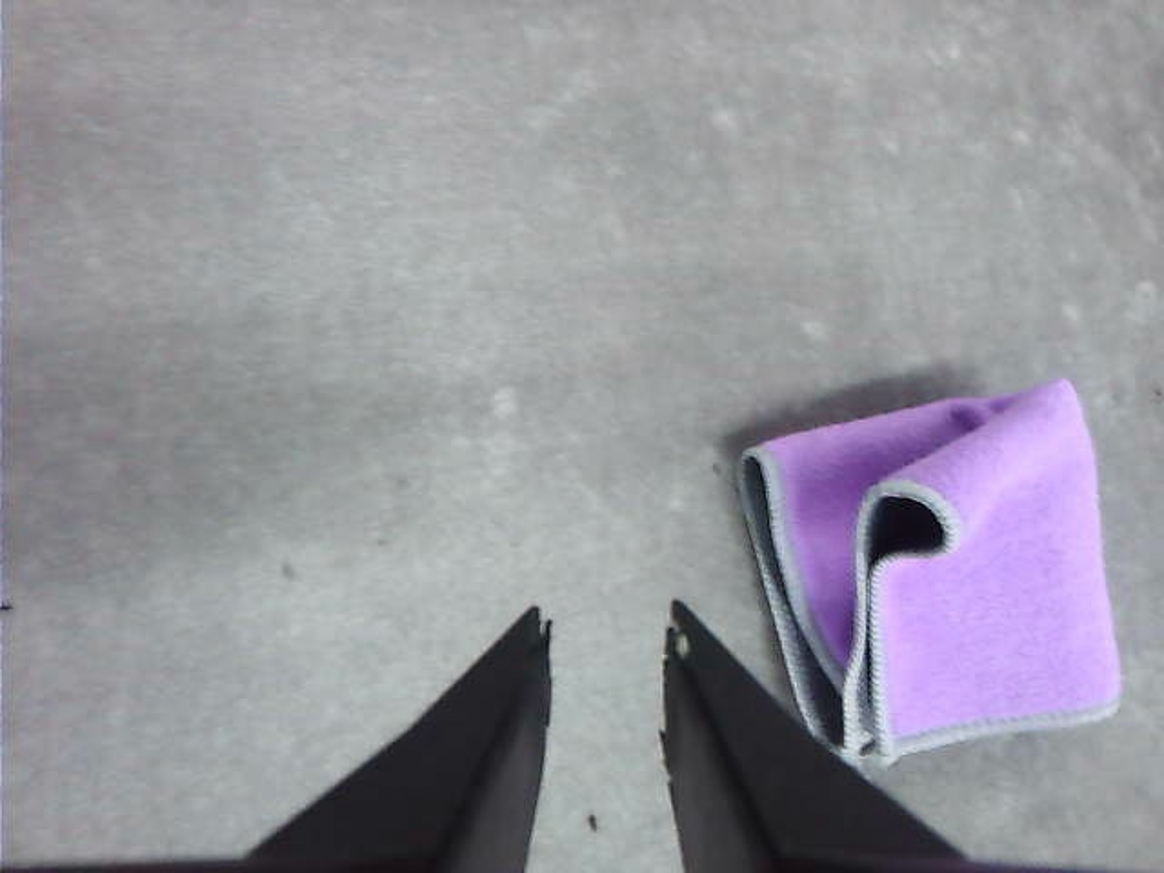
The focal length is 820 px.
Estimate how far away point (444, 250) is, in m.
0.288
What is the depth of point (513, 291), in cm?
29.3
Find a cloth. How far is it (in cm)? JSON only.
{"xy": [928, 541], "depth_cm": 26.3}
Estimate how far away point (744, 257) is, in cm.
32.3
